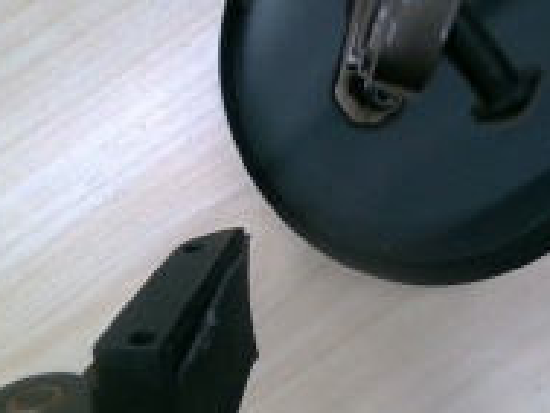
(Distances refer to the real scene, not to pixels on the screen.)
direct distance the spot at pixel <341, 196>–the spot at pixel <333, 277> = 0.03 meters
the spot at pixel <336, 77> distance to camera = 0.24 meters
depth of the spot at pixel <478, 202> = 0.24 meters
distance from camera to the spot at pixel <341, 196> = 0.25 meters
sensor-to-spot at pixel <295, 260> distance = 0.26 meters
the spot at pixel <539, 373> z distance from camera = 0.26 meters
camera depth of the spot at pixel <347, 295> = 0.26 meters
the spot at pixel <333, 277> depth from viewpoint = 0.26 meters
